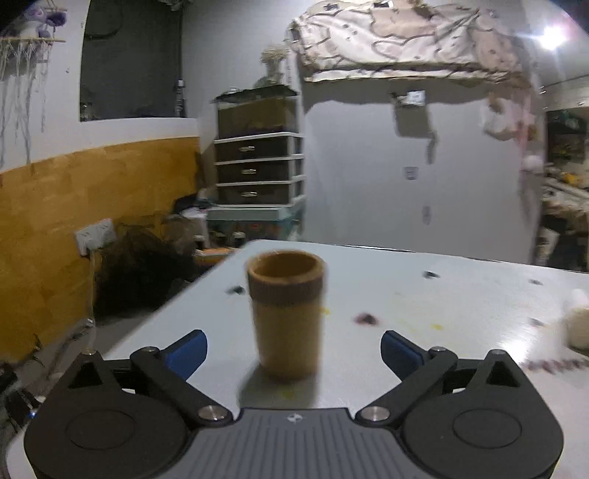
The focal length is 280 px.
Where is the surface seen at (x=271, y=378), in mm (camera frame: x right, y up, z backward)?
(-24, -116, -273)

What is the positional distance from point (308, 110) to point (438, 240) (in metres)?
0.787

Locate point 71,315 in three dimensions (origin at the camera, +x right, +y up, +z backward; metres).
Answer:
(-0.727, -0.153, -0.670)

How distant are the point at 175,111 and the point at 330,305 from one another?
1.282 metres

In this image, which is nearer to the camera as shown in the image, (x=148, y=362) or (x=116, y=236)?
(x=148, y=362)

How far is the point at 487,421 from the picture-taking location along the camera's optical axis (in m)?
0.047

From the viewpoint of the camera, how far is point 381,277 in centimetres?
46.8

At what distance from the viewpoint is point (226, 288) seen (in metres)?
0.457

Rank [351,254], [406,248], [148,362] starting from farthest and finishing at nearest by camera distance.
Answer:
[406,248], [351,254], [148,362]

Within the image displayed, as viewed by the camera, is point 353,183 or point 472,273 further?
point 353,183

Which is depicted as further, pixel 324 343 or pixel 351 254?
pixel 351 254

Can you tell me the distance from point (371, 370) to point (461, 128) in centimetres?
106.2

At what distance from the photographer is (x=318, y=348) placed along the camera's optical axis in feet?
0.898

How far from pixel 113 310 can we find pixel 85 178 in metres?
0.453

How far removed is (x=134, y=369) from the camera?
80mm

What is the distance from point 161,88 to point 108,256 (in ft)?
2.854

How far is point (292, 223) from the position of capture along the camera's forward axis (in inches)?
42.58

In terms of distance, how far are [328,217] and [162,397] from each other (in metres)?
1.174

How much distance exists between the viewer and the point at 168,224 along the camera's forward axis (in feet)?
3.359

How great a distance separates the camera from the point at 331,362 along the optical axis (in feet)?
0.954

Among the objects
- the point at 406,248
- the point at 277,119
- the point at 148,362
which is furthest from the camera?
the point at 406,248

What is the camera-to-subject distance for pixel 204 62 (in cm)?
104.3

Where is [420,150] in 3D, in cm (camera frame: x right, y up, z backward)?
(51.2, 47.8, -95.2)
